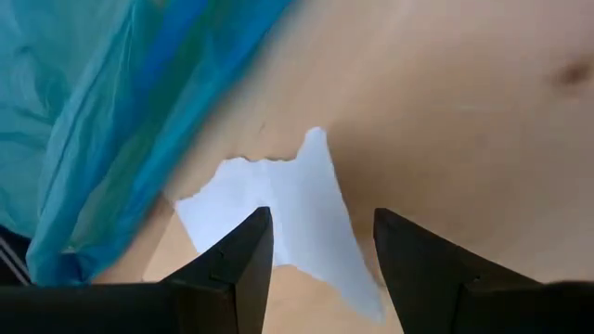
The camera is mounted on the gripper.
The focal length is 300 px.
- viewer distance to the surface at (202, 97): 0.12 meters
- distance the surface at (119, 86) to the surface at (203, 160): 0.05 meters
- farther item, the surface at (119, 86) vs the surface at (500, 45): The surface at (119, 86)
